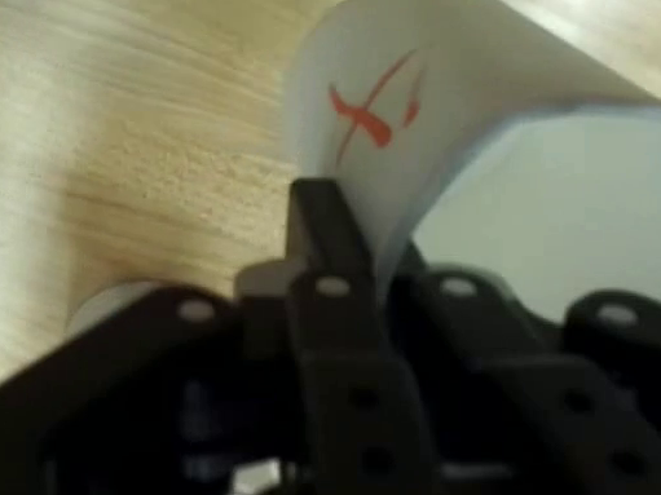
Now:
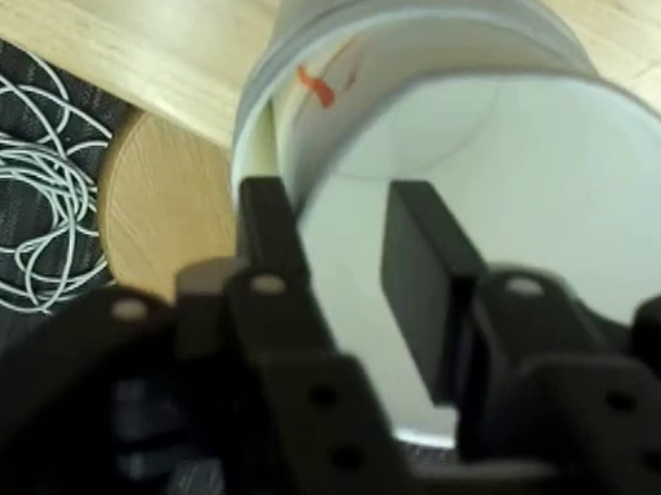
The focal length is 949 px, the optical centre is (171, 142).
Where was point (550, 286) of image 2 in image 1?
on the gripper
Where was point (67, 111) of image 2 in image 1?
out of view
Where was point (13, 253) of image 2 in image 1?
out of view
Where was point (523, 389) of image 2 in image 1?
on the gripper
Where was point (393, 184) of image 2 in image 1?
moved
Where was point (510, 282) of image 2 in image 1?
on the gripper
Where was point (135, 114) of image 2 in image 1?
out of view
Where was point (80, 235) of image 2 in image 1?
out of view
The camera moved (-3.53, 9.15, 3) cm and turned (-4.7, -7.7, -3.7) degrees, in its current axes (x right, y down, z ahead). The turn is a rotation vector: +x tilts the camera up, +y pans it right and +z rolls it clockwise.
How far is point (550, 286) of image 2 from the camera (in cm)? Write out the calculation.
In image 1: it moves with the camera, so can't triangulate
Depth: about 12.7 cm
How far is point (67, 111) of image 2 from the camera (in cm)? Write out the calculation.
In image 1: out of view, so can't triangulate
Depth: about 143.2 cm
